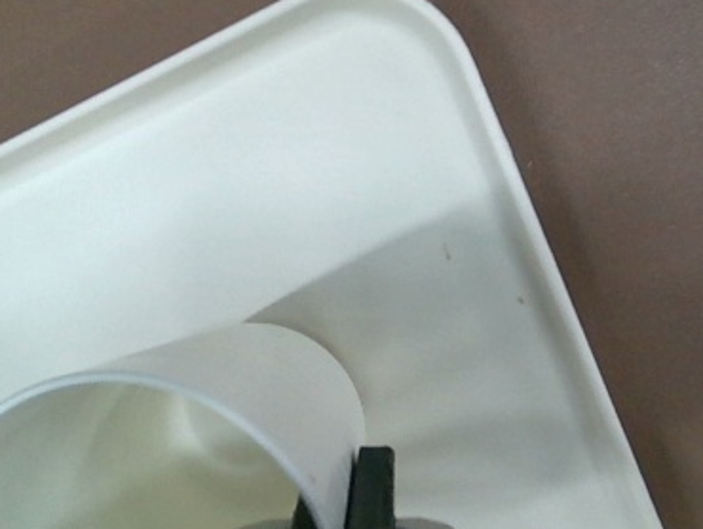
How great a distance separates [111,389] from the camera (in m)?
0.189

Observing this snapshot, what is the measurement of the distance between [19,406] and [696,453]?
159 mm

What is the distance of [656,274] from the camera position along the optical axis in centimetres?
18.3

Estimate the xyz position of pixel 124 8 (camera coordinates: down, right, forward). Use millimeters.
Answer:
(-74, -65, 212)

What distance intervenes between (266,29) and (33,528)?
0.428 ft

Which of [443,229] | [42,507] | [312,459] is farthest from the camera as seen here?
[443,229]

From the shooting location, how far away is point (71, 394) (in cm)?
17.3

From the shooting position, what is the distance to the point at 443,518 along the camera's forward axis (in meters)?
0.206

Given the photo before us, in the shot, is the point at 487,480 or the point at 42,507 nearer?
the point at 42,507

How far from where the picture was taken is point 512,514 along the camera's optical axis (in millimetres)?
201

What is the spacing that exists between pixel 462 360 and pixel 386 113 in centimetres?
6.9

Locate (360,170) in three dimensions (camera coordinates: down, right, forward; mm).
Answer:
(-25, 2, 197)

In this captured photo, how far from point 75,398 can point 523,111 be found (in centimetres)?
12.9

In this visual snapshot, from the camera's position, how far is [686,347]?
0.184 meters

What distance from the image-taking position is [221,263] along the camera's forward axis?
213 millimetres

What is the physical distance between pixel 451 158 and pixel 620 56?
0.163ft

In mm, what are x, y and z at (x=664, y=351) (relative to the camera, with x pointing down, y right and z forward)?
(22, 80, 186)

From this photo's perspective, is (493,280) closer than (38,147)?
Yes

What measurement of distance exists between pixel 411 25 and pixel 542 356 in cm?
9.2

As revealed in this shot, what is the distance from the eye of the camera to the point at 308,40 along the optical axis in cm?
19.5

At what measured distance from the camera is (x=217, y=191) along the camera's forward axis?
0.688 ft

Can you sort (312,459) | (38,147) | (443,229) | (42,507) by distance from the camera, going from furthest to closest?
1. (38,147)
2. (443,229)
3. (42,507)
4. (312,459)

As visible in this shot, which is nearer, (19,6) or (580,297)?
(580,297)
